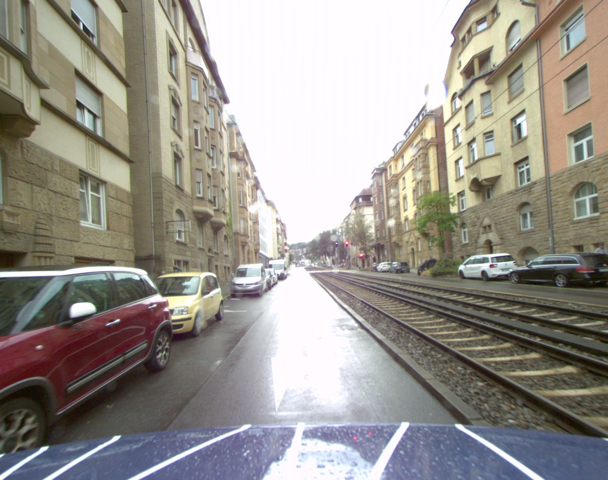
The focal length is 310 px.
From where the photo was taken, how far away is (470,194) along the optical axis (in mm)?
29522

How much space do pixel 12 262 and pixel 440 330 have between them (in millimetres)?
10825

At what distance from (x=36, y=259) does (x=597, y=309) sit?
15.5 m

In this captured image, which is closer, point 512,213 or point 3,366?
point 3,366

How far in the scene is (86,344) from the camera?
309 cm

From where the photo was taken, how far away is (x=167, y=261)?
15.6 metres

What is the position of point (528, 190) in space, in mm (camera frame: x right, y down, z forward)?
(15711, -3352, 22154)

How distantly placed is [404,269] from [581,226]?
65.7 feet

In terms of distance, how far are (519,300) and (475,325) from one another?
431cm

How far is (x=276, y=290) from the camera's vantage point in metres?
20.7

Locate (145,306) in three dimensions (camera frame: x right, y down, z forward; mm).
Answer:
(-2427, 1028, 4584)

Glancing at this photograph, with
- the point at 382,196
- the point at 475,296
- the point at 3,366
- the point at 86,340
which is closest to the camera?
the point at 3,366

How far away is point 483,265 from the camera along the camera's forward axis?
1925cm

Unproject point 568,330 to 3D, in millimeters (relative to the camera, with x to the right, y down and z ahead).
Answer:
(6157, 2135, 7032)

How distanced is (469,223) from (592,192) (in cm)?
1180

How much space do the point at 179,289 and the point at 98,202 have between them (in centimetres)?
466

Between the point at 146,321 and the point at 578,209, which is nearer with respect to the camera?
the point at 146,321

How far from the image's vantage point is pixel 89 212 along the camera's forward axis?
10554mm

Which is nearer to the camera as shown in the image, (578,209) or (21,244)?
(21,244)

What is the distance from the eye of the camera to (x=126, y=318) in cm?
392

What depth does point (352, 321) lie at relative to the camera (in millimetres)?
8761

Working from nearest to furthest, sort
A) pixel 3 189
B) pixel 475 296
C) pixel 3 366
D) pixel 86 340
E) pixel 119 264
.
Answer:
pixel 3 366 → pixel 86 340 → pixel 3 189 → pixel 119 264 → pixel 475 296

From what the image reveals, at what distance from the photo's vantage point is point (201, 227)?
22.0 meters
